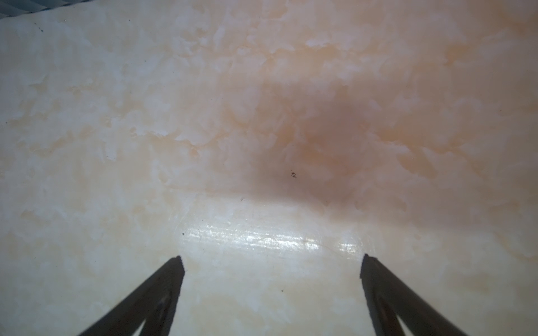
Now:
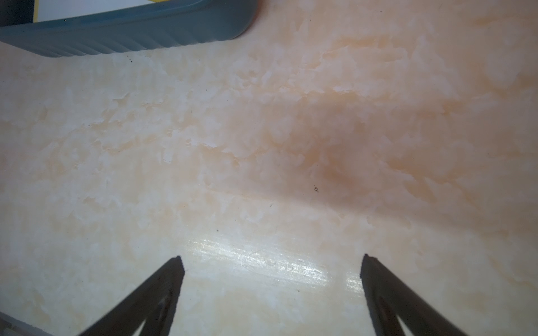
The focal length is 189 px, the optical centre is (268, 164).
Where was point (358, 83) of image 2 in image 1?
[337, 32]
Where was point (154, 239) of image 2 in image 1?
[112, 250]
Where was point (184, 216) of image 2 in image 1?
[143, 222]
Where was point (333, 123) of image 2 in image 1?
[308, 89]
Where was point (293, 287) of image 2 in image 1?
[276, 287]
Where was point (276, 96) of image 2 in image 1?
[235, 61]
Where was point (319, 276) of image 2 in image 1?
[303, 273]
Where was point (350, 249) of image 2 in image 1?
[337, 240]
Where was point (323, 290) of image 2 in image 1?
[309, 288]
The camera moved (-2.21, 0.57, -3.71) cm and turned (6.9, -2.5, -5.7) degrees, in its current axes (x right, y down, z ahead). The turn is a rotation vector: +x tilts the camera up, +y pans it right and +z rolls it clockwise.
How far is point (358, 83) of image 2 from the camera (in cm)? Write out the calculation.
Match in image 1: (337, 32)
Lens distortion: small, but non-square pixels can throw off triangulation
Depth: about 18.4 cm
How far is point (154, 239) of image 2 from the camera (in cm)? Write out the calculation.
Match in image 1: (112, 250)
Lens distortion: small, but non-square pixels can throw off triangulation
Depth: about 22.4 cm
